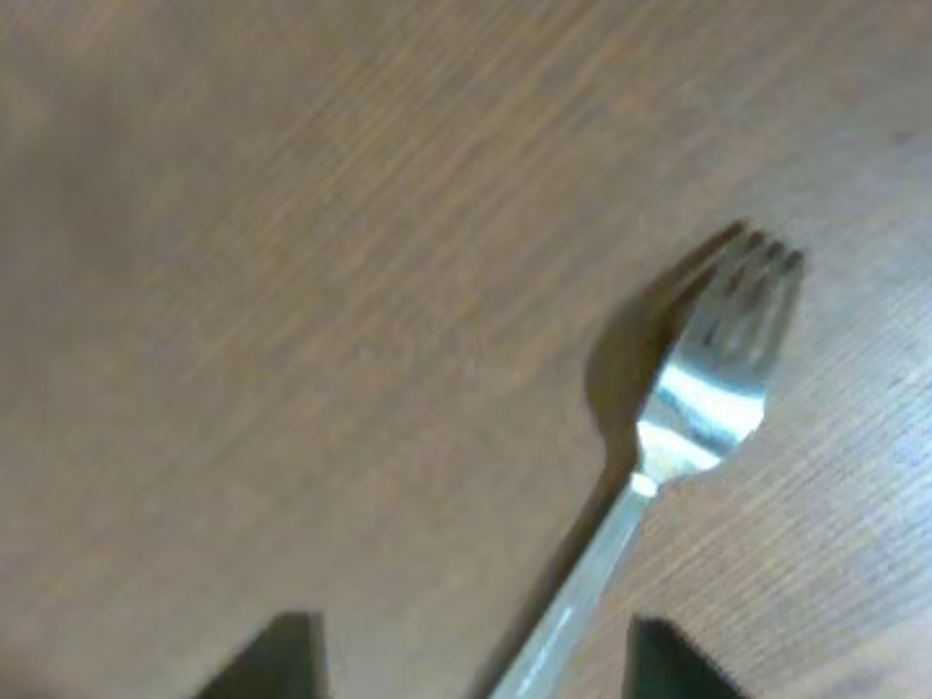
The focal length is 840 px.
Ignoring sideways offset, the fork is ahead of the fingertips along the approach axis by twelve centimetres.
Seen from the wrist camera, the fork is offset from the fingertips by six centimetres to the right.
